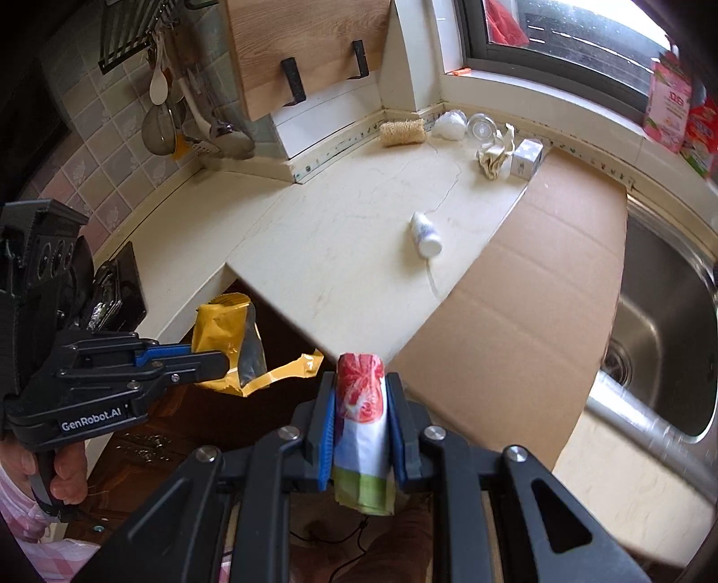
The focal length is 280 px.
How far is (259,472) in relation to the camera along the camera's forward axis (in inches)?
2.40

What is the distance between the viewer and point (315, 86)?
326 millimetres

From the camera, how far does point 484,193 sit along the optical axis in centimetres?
32.1

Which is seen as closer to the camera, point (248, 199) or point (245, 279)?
point (245, 279)

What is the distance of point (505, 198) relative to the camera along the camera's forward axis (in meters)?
0.31

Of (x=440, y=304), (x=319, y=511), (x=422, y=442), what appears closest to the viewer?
(x=422, y=442)

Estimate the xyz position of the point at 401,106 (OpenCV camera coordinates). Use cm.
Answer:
(8.4, -41.4, 44.8)

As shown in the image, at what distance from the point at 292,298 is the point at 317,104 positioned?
35.4 centimetres

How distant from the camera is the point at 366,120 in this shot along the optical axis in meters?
0.46

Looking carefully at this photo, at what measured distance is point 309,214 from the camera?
0.37 metres

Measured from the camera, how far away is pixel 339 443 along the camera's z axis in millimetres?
88

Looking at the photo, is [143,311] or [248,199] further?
[248,199]

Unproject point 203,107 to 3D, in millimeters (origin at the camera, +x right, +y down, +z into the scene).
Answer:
(-303, -387, 358)

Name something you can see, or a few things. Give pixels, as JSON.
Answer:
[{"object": "steel sink", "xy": [664, 323]}]

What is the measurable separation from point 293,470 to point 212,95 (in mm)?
579

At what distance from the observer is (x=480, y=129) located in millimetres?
351

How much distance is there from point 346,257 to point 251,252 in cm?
14.5

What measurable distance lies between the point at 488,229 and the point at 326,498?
92.9cm
